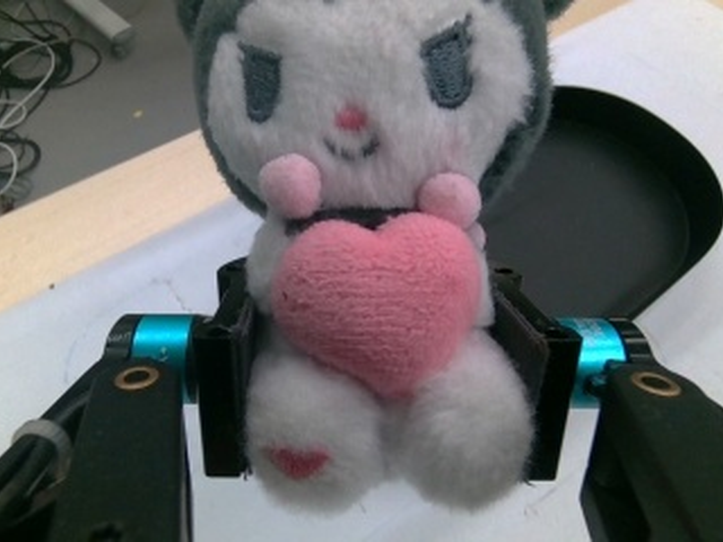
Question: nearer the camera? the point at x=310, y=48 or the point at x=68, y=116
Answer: point at x=310, y=48

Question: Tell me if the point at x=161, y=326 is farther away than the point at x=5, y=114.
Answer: no

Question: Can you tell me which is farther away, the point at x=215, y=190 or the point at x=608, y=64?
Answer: point at x=608, y=64

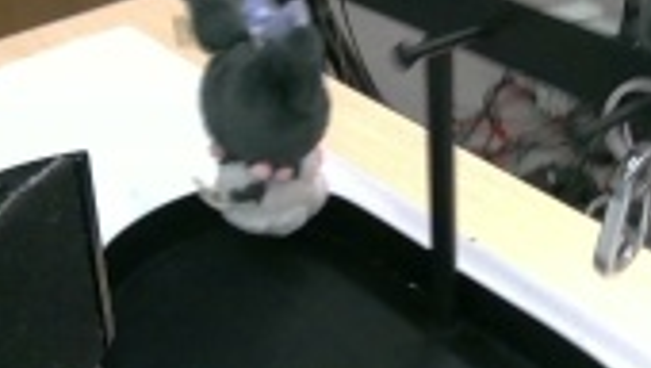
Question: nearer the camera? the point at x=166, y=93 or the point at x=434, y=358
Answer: point at x=434, y=358

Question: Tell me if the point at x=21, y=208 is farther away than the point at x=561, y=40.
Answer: no

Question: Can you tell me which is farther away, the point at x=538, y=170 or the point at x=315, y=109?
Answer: point at x=538, y=170

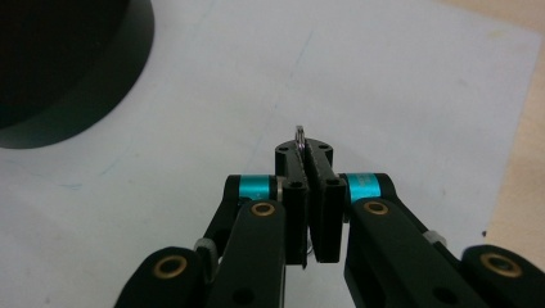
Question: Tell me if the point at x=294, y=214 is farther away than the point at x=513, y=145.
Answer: no

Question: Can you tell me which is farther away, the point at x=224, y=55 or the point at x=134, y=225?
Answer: point at x=224, y=55

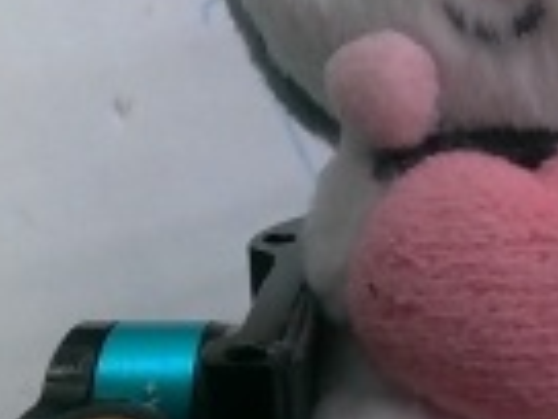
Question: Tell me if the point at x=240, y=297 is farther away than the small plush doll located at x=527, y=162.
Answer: yes

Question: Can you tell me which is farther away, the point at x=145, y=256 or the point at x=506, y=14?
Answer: point at x=145, y=256

